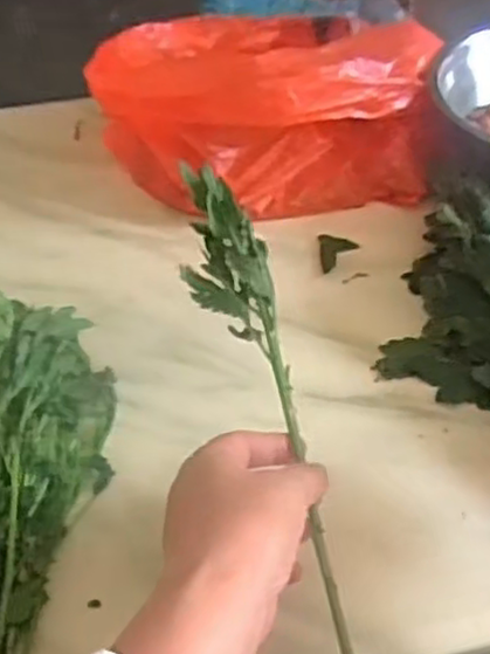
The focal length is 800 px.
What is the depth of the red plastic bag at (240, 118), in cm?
68.0
